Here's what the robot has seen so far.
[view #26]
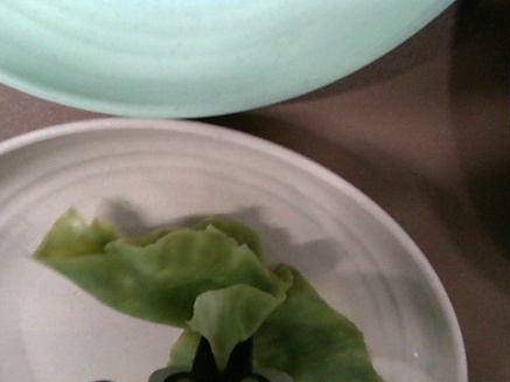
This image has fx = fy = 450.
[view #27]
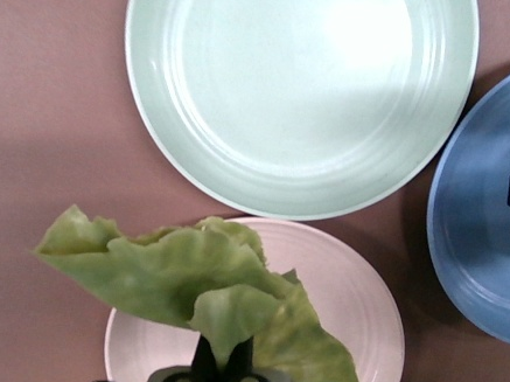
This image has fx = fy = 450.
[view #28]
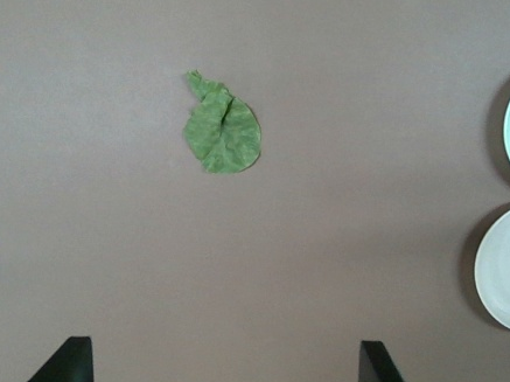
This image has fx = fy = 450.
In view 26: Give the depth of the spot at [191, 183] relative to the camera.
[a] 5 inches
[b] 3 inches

[a]

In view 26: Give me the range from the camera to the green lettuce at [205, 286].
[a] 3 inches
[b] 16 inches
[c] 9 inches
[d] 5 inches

[d]

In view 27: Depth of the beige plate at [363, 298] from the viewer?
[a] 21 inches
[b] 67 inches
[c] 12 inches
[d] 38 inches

[c]

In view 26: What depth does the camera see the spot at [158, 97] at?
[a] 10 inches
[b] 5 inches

[b]

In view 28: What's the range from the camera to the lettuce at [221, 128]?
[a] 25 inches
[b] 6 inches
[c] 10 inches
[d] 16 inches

[a]

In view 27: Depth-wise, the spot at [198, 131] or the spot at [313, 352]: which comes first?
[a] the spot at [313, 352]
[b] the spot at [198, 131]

[a]

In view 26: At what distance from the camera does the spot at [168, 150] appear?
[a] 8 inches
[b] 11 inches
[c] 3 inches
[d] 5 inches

[d]

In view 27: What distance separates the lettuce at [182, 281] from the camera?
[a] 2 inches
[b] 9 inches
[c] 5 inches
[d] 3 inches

[c]

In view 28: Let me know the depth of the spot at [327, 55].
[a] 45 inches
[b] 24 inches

[b]

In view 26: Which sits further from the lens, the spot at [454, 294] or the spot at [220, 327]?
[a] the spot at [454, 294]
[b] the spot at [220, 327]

[a]

